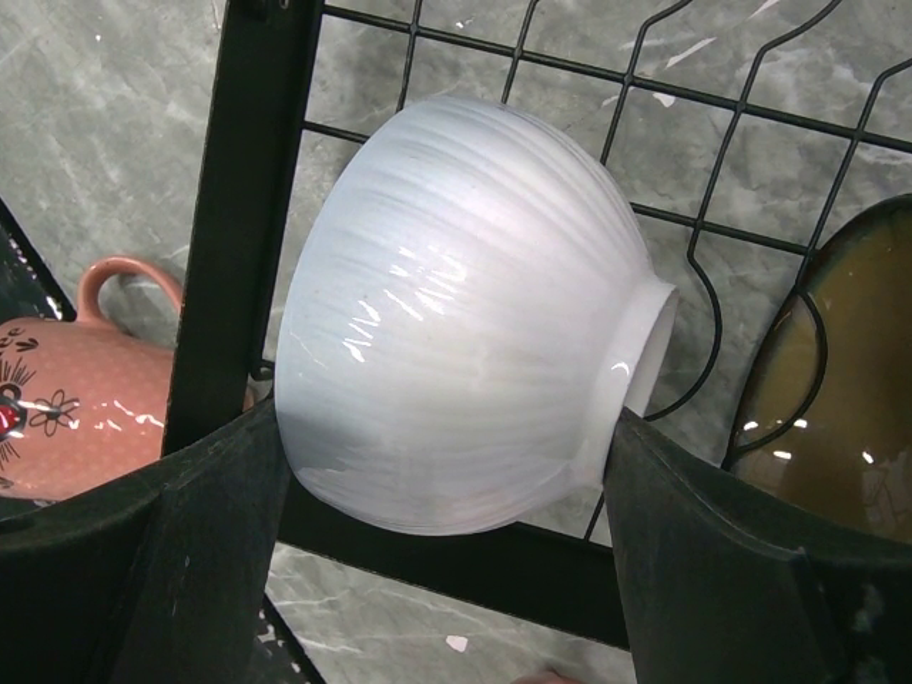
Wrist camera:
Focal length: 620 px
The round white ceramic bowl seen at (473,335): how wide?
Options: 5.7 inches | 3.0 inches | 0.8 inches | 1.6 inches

3.0 inches

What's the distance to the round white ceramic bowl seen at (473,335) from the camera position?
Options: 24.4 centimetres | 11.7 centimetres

11.7 centimetres

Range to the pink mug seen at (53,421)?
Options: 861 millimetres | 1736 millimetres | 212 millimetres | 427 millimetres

212 millimetres

